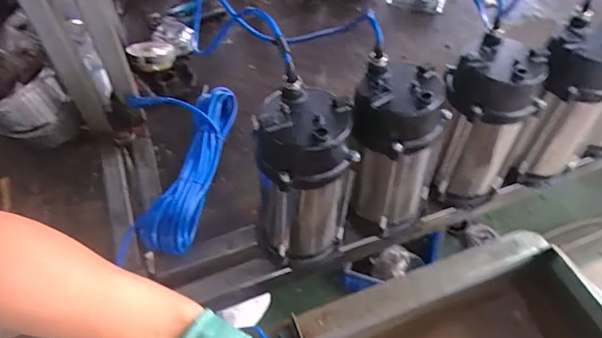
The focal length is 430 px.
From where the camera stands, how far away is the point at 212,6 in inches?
43.48

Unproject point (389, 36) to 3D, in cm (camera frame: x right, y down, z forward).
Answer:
(22.5, -33.7, 109.7)

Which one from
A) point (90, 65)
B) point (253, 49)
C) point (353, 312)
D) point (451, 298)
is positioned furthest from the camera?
point (253, 49)

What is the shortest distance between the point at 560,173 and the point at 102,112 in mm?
814

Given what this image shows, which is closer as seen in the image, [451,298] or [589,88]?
[589,88]

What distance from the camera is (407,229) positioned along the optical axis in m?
0.692

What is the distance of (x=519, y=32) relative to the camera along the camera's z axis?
1063mm

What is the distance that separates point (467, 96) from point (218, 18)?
2.316ft

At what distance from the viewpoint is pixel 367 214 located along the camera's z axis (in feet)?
2.295

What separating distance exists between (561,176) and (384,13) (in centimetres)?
56.3

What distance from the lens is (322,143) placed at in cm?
47.8

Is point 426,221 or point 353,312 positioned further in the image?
point 426,221

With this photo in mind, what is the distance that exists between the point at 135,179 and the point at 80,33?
11.01 inches

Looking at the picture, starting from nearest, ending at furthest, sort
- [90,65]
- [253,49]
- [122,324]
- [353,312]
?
[122,324] → [353,312] → [90,65] → [253,49]

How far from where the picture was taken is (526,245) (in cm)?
67.7

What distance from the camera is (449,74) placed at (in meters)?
0.623

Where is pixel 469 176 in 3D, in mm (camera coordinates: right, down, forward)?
(283, 12, 720)

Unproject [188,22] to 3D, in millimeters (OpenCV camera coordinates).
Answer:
(-271, -354, 1040)

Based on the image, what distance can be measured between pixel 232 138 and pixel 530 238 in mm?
542

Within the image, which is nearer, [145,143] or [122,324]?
[122,324]

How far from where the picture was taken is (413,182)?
0.620 metres

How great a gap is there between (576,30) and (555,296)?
1.298ft

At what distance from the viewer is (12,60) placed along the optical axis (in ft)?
2.692
